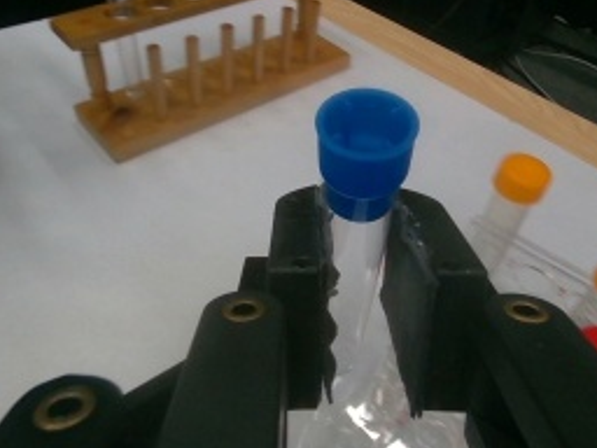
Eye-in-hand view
Judging from the image, how far is the point at <558, 155> from the point at <285, 309> in mm? Roughly is fine. Number only.
Answer:
401
Judging from the image, how far is the point at <418, 145> from the point at <493, 442> in mm? Roughly is fine. Number only.
Answer:
357
Judging from the image, how far is the point at <8, 85> from the point at <234, 334> in mm? Roughly is fine. Number only.
Answer:
453
How far is the point at <418, 145> from me, looking through this camera in mm? Roughly is fine. Number only.
Answer:
407
